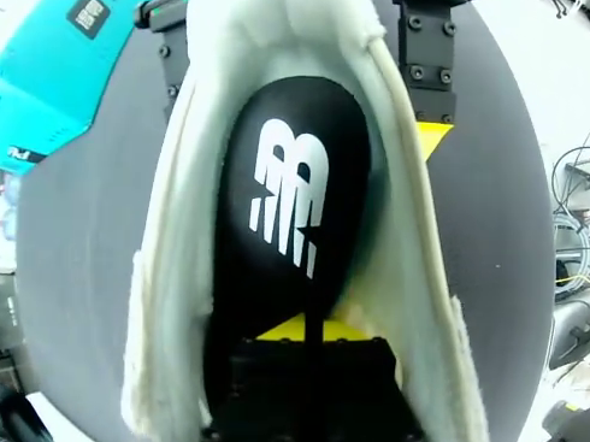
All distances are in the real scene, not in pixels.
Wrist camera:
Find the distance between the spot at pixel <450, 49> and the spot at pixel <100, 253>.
26.8 cm

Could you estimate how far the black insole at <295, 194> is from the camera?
10.2 cm

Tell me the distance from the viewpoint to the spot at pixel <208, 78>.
6.8 cm

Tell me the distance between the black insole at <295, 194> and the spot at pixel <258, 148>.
2.4 cm

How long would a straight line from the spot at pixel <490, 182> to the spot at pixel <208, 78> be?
16.2 cm

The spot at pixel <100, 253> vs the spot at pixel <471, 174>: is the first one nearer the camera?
Nope

